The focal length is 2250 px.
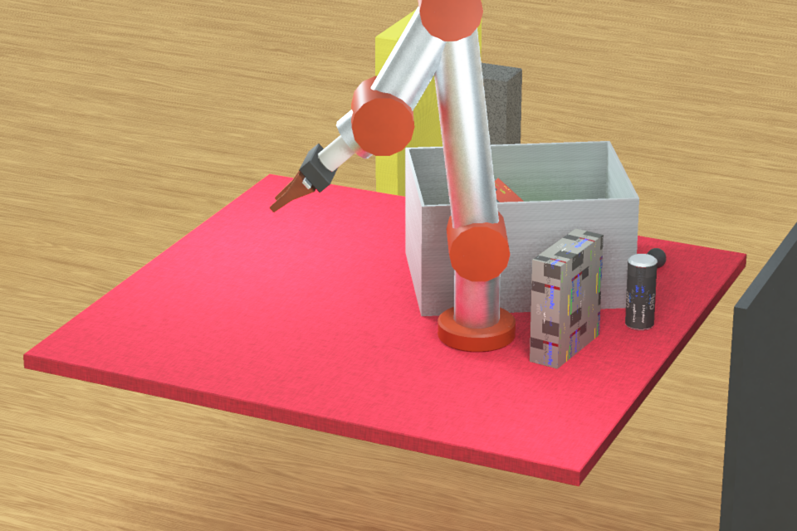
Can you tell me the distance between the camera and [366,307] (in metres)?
4.205

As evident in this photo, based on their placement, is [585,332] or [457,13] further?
[585,332]

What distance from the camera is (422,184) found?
14.377 feet

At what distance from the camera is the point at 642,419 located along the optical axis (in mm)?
5288

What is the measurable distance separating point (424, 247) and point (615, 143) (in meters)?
2.941

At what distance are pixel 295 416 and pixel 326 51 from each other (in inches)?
161.13

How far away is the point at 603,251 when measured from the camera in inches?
163.43

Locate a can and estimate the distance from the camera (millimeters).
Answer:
(641, 292), 4076 millimeters

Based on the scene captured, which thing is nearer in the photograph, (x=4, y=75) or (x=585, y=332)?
(x=585, y=332)

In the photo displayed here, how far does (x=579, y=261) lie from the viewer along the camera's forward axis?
3.949m

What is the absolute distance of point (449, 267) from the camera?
4.135 metres

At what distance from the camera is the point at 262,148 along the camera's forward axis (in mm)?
6929

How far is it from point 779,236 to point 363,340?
2.495 metres

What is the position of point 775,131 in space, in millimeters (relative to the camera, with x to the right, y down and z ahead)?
(1184, -421, 7061)

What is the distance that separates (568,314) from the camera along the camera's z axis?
3.956m

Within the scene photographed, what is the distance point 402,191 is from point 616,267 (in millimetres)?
1901

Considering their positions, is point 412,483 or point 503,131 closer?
point 412,483

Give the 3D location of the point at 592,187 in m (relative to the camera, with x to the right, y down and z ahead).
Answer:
(0.380, -0.154, 4.418)
